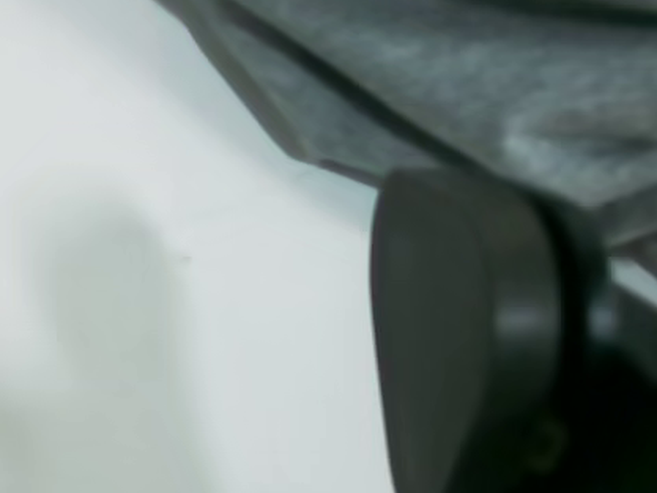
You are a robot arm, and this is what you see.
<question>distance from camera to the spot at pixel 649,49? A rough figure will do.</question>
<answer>~18 centimeters</answer>
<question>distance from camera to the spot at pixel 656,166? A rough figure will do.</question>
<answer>~19 centimeters</answer>
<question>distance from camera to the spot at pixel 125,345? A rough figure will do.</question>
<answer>~18 centimeters</answer>
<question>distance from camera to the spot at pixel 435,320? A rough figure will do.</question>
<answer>~9 centimeters</answer>
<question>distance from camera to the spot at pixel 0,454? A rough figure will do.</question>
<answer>~17 centimeters</answer>
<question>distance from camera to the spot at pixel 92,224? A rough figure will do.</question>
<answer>~19 centimeters</answer>
